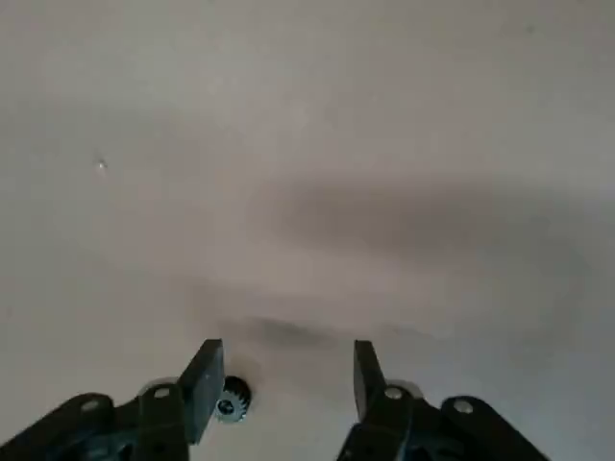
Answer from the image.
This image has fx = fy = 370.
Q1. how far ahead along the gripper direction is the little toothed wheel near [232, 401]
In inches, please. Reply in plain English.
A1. Still 1.2 inches.

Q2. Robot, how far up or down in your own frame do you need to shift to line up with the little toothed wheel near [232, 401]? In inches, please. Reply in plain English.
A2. You need 1.6 inches down.

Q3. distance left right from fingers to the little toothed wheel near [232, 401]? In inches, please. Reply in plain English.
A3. Roughly 1.3 inches to the left.

